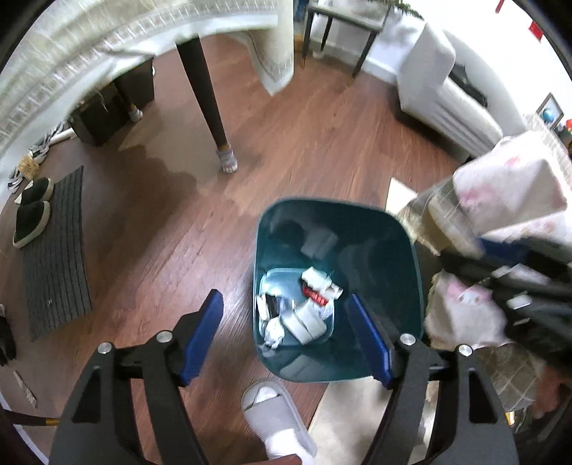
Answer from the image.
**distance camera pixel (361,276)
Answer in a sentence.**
The camera sees pixel (361,276) at a depth of 42cm.

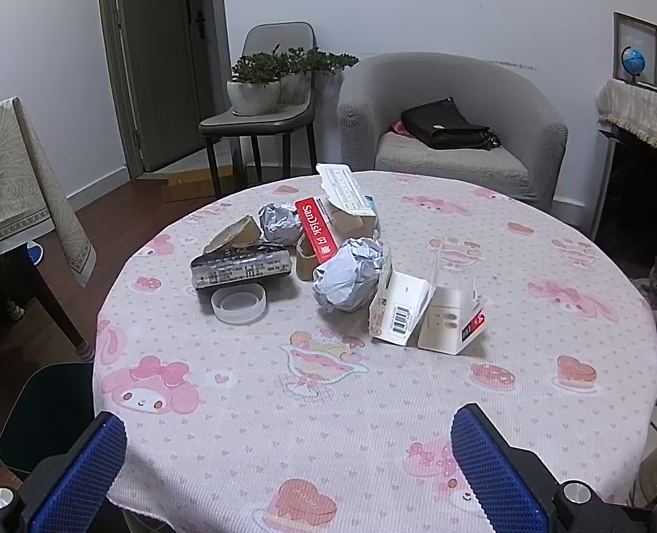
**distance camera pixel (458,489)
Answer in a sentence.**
The camera sees pixel (458,489) at a depth of 17cm.

